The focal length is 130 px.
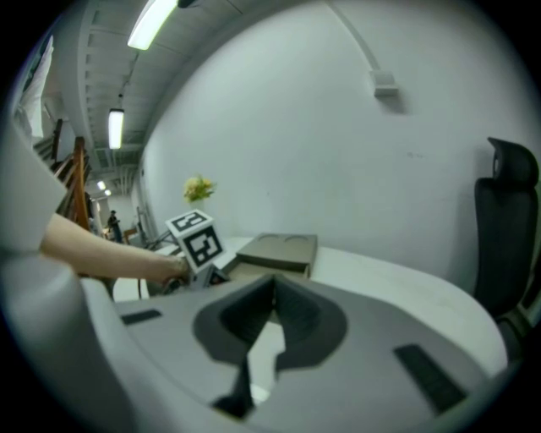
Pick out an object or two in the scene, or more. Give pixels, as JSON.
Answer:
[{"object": "black chair", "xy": [506, 220]}]

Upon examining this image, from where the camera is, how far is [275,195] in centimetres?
54.9

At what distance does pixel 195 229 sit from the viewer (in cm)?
16.9

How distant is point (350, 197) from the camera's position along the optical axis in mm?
405

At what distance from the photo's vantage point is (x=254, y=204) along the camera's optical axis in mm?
614

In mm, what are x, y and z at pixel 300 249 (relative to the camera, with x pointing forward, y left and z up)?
(372, -83, -106)

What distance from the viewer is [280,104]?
1.428 feet

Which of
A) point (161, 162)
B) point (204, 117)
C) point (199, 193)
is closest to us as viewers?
point (199, 193)

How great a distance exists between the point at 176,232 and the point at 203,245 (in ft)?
0.14

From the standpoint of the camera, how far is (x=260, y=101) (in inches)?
18.47

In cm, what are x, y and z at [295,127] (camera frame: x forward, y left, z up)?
(43.6, -8.7, 33.8)

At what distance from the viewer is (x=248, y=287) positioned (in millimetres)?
80

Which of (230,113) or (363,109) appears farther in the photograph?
(230,113)

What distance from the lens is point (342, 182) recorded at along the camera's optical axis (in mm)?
406

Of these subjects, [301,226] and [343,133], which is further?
[301,226]

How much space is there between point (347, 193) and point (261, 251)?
0.35 m

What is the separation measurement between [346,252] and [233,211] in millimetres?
580

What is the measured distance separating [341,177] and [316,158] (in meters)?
0.11
